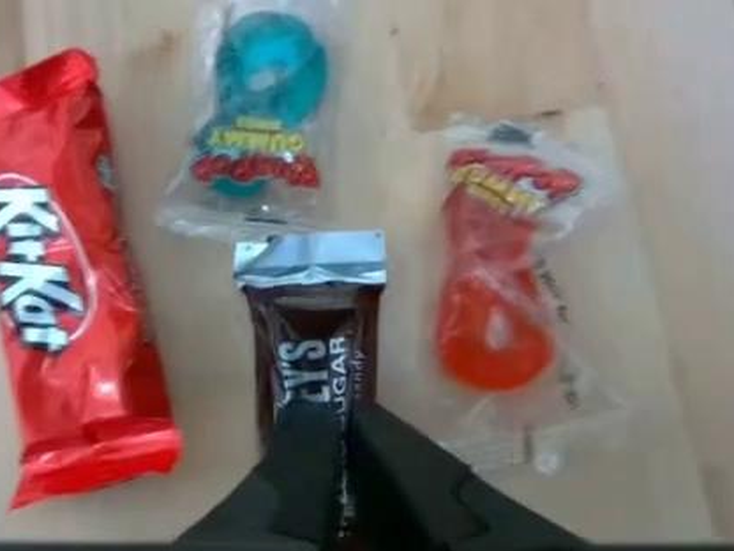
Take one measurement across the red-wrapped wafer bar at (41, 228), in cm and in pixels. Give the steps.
True span ≈ 8.7 cm
Edge pixels: (7, 76), (100, 486)
Span in the image = √((100 − 7)² + (486 − 76)²) = 420 px
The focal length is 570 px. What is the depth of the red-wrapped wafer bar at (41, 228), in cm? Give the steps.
Distance from the camera = focal length × true span ÷ span in the image = 570 × 8.7 ÷ 420 = 11.8 cm
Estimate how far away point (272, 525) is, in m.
0.061
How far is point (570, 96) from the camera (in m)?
0.128
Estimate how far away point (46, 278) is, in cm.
11.2
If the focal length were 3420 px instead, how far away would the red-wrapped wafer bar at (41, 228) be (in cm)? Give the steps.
Distance from the camera = focal length × true span ÷ span in the image = 3420 × 8.7 ÷ 420 = 70.8 cm
